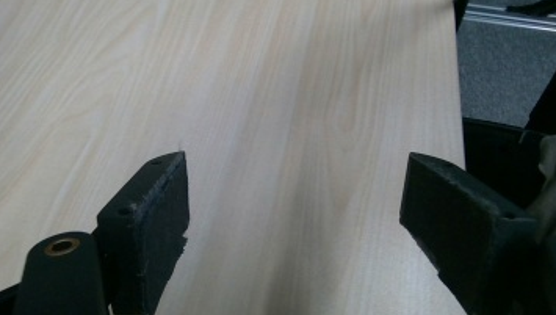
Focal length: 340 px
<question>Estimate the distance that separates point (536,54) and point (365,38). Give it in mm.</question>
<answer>I get 1174 millimeters.</answer>
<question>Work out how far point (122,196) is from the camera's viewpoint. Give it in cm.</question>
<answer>That's 7.5 centimeters.</answer>
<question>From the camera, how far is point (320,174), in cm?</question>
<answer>Approximately 20.1 centimeters.</answer>
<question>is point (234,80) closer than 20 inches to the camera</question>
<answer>Yes</answer>
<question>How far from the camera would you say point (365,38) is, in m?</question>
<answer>0.254 meters, roughly.</answer>
